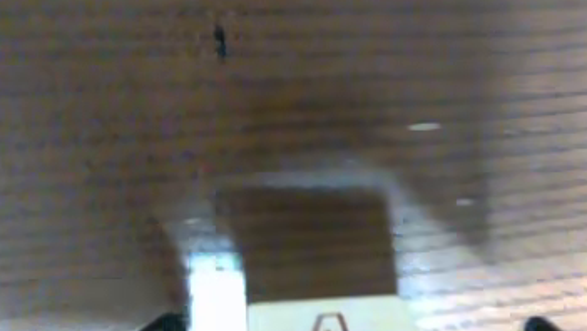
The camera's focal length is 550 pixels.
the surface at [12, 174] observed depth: 3.6 inches.
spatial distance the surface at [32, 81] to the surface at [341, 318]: 2.5 inches.
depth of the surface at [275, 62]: 3.5 inches.
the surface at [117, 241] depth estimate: 3.8 inches.
